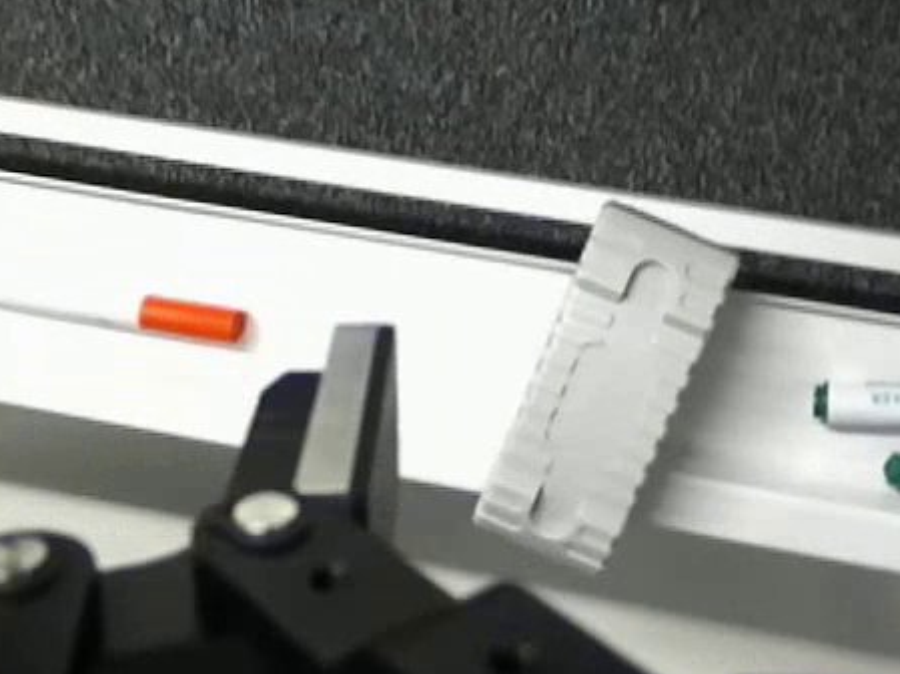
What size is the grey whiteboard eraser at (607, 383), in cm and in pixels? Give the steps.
Actual span ~ 13.0 cm
Edges: (537, 550), (673, 228)
Span in pixels = sqrt((673 - 537)**2 + (550 - 228)**2) = 350 px
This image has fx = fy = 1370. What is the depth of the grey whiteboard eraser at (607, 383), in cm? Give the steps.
Depth = focal length * actual span / span in pixels = 1370 * 13.0 / 350 = 50.9 cm
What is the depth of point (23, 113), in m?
1.095
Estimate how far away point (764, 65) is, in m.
1.167
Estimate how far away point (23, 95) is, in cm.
130.7
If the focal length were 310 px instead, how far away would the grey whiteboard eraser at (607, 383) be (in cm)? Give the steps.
Depth = focal length * actual span / span in pixels = 310 * 13.0 / 350 = 11.5 cm
